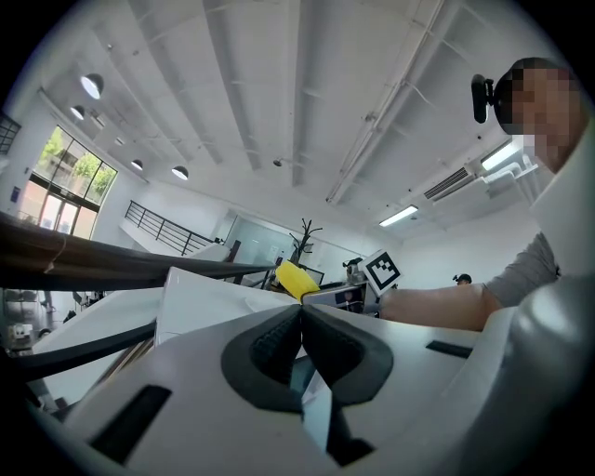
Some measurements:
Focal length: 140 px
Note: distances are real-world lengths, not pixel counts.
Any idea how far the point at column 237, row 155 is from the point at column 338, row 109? 3.40 m
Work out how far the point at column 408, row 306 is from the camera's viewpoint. 0.21 m
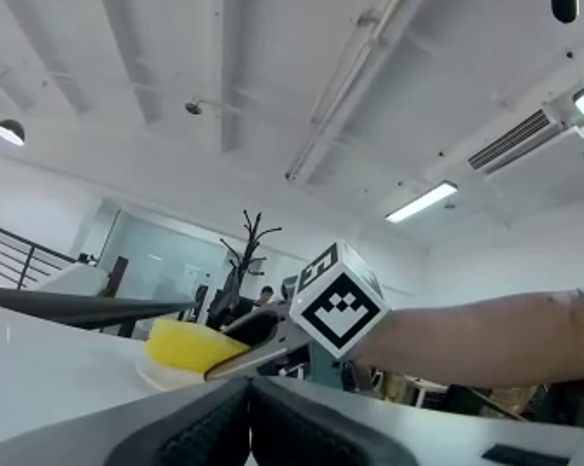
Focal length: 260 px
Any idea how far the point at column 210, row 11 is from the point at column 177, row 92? 1.65 m
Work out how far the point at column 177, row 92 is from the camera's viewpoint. 3.34 m
